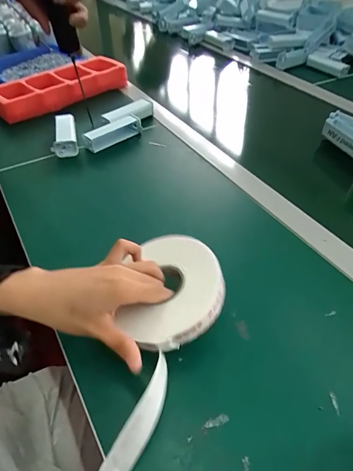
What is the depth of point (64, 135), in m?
0.581
